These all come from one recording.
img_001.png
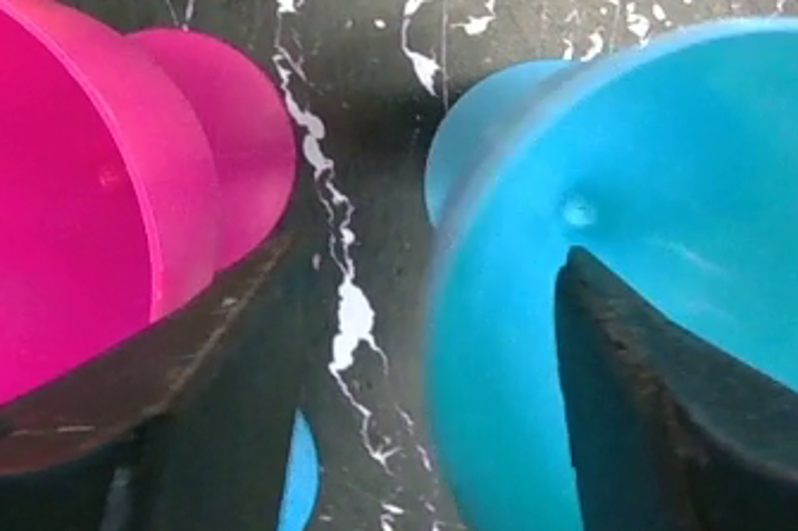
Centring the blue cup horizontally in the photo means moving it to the left.
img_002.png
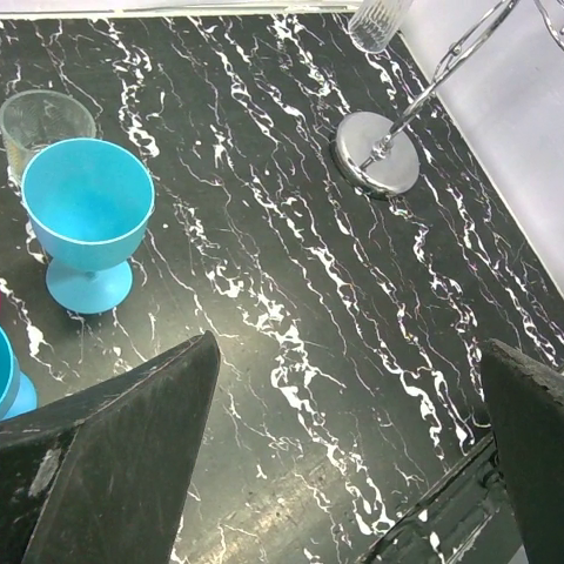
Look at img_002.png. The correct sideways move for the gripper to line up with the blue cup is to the left.
